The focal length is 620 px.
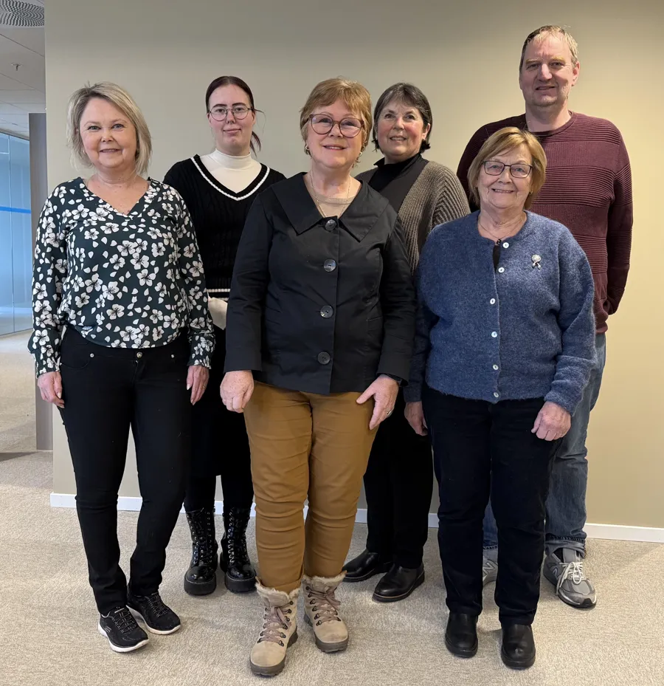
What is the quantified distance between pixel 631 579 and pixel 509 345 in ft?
4.34

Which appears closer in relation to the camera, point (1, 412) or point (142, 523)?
point (142, 523)

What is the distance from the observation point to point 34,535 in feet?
8.80

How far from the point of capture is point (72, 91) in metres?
2.81

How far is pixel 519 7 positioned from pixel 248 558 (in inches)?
97.8

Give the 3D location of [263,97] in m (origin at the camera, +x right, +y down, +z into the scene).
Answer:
(-0.31, -1.09, 2.76)

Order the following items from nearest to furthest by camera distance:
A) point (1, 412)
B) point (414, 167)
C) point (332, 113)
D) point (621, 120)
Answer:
1. point (332, 113)
2. point (414, 167)
3. point (621, 120)
4. point (1, 412)

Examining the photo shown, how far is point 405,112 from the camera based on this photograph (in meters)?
2.03

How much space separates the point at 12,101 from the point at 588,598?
741 centimetres

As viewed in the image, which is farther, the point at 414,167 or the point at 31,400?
the point at 31,400

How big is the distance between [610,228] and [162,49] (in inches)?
79.9

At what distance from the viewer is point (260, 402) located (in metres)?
1.79

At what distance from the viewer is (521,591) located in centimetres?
186

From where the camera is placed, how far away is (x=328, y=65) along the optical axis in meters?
2.72

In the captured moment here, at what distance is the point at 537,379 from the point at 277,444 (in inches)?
29.7

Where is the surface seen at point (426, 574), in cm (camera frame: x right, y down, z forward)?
(37, 91, 245)

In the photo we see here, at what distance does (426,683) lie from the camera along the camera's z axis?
1.79 meters

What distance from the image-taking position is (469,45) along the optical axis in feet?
8.68

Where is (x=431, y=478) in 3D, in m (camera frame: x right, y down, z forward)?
(0.35, 0.47, 2.18)

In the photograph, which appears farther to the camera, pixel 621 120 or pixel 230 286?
pixel 621 120

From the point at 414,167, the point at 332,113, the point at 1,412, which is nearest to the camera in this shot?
the point at 332,113

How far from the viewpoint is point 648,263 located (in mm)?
2648

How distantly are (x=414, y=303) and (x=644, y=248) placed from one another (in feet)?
4.44
